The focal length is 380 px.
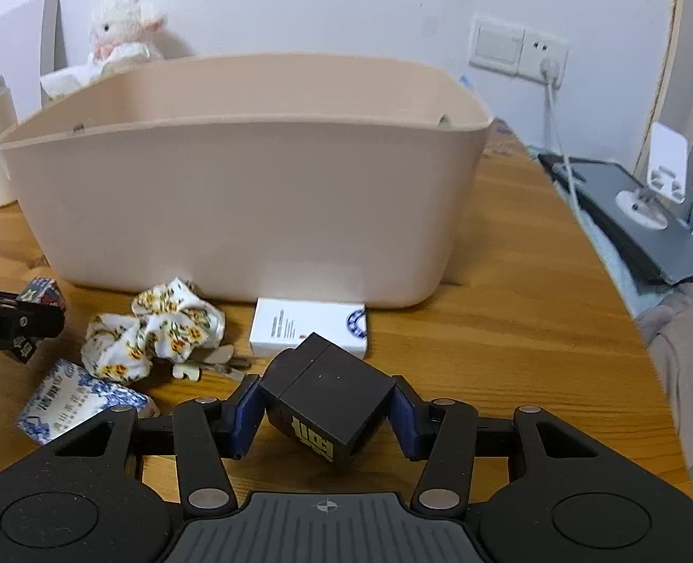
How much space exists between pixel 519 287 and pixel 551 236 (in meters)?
0.095

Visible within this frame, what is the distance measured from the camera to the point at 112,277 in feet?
0.694

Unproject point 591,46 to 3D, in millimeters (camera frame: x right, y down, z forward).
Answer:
(433, -411, 489)

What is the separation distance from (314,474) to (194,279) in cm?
12.3

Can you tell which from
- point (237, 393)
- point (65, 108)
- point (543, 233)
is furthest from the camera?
point (543, 233)

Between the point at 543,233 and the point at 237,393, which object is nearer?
the point at 237,393

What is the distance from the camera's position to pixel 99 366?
154mm

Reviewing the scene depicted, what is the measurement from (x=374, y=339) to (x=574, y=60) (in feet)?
2.108

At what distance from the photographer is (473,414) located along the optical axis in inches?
3.51

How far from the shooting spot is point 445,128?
0.146 metres

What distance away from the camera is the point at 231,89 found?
312 mm

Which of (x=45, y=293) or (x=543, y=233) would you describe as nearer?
(x=45, y=293)

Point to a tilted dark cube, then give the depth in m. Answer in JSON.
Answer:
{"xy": [329, 409], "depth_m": 0.114}

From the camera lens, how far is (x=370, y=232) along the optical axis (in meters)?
0.182

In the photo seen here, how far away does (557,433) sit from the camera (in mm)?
78

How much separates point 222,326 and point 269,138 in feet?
0.318

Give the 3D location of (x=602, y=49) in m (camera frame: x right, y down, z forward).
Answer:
(0.457, -0.411, 0.487)

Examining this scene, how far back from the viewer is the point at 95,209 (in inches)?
6.78
